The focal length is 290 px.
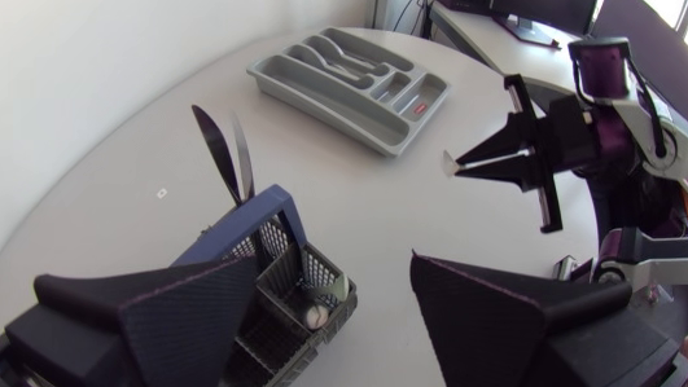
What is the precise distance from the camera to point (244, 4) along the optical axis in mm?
637

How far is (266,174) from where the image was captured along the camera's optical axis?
0.465 m

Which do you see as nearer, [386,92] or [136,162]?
[136,162]

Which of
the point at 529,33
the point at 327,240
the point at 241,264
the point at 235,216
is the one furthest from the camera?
the point at 529,33

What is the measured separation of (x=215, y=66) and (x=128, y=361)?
759 millimetres

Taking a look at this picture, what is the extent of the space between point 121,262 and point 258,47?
2.068 ft

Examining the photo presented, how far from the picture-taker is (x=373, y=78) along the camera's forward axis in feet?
1.837

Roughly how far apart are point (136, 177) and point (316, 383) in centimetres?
45.3

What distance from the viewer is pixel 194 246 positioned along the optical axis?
0.160 m

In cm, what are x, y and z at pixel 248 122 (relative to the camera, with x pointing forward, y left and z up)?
(53.1, 18.3, 13.6)

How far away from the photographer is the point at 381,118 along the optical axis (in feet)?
1.739

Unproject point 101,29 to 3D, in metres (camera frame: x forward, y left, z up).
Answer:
(0.361, 0.477, 0.324)

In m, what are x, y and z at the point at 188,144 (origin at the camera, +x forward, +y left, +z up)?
(0.491, 0.291, 0.091)

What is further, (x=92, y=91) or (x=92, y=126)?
(x=92, y=126)

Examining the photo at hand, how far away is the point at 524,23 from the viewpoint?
39.41 inches

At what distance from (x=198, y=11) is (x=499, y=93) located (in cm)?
78.2

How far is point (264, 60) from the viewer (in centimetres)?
56.2

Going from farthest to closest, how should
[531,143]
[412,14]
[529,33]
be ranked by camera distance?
[412,14]
[529,33]
[531,143]

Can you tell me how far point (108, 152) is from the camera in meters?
0.469

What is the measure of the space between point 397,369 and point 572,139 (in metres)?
0.312

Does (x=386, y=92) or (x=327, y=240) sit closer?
(x=327, y=240)

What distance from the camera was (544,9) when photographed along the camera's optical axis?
833mm

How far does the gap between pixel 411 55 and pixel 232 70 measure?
0.471 meters
